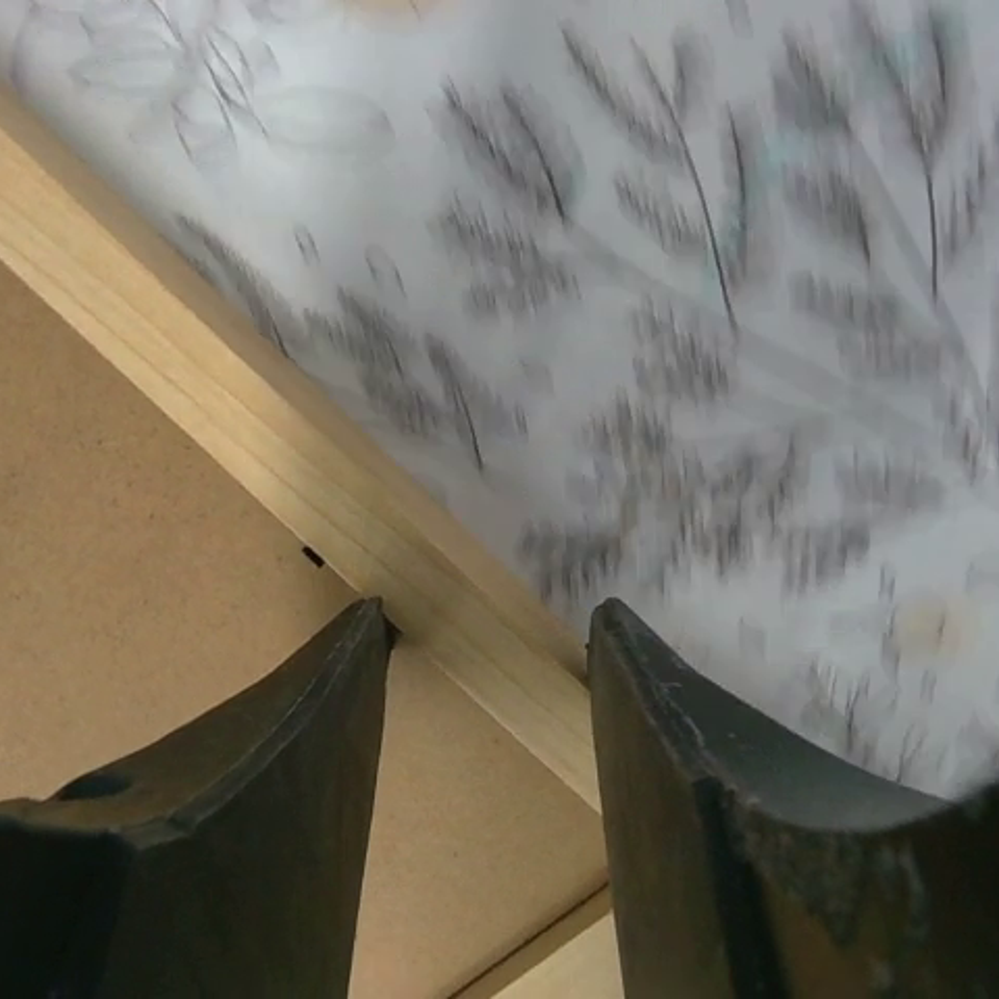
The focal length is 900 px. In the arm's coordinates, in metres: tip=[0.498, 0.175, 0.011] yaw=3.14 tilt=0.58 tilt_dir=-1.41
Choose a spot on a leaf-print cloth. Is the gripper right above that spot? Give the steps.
Leaf-print cloth: pixel (825, 300)
Going straight down, the gripper lands at: (482, 620)
Offset right in the picture ≈ 0.052 m
Offset up in the picture ≈ 0.051 m
Picture right, in the arm's axes = (cos(yaw), sin(yaw)) = (cos(3.14), sin(3.14)) = (-1.000, 0.002)
Picture up, in the arm's axes = (-sin(yaw), cos(yaw)) = (-0.002, -1.000)
Move = offset right · picture right + offset up · picture up = 0.052 · (-1.000, 0.002) + 0.051 · (-0.002, -1.000) = (-0.052, -0.051) m
Goal = tip + move = (0.498, 0.175) + (-0.052, -0.051) = (0.446, 0.124) m
Length of the move = √((-0.052)² + (-0.051)²) = 0.073 m
Lined up (within 0.02 m)? 0.073 ≥ 0.02, so no
